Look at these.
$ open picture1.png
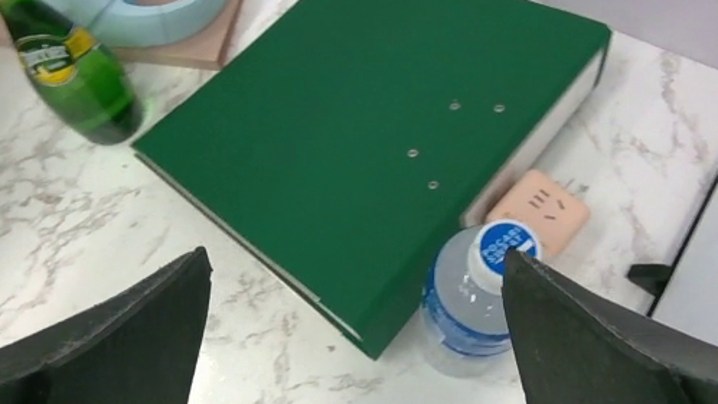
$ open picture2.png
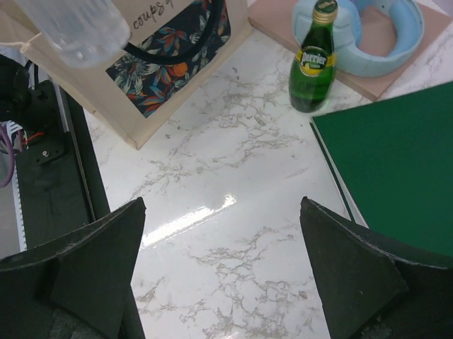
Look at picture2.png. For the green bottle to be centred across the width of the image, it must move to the left.
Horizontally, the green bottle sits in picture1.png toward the left.
